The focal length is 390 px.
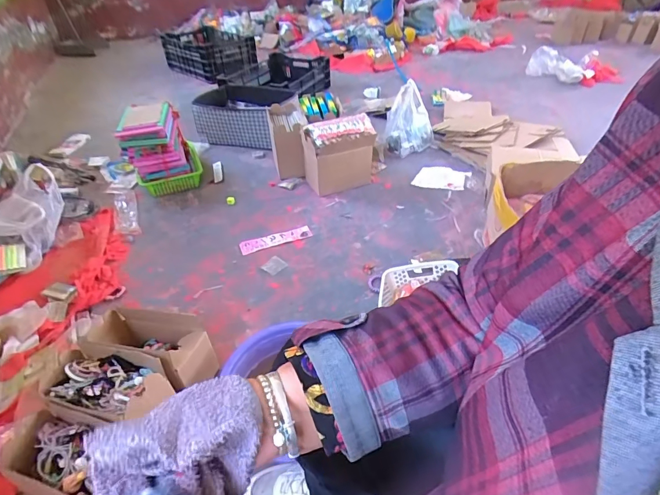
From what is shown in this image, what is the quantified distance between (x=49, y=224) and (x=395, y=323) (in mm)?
1366

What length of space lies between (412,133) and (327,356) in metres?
1.588

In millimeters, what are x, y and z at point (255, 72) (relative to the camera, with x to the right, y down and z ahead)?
(-494, -1162, 2610)

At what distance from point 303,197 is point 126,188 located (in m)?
0.781

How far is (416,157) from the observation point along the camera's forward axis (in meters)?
1.735

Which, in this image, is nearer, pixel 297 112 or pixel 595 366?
pixel 595 366

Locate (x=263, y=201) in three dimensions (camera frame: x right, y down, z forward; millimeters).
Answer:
(-256, -176, 1507)

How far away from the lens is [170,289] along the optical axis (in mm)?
1150

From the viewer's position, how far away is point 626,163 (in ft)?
0.655

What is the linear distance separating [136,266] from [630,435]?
4.325 feet

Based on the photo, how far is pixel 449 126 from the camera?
1875 millimetres

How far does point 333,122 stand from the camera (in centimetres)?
140.6

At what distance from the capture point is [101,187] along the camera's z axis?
66.32 inches

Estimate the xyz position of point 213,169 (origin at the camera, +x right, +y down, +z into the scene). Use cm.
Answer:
(-50.2, -33.5, 169.3)

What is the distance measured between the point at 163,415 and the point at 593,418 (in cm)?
25.0

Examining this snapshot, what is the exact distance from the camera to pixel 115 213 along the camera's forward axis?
1.478 metres

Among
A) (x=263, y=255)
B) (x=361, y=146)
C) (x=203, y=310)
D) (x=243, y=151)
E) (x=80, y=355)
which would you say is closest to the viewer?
(x=80, y=355)

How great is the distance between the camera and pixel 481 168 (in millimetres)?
1634

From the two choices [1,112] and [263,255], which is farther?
[1,112]

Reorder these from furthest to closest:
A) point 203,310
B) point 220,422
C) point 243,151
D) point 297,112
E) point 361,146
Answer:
point 243,151
point 297,112
point 361,146
point 203,310
point 220,422

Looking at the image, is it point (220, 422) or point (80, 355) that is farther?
point (80, 355)

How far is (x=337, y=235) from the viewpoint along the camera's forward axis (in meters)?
1.329

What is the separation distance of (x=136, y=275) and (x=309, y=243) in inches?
21.50
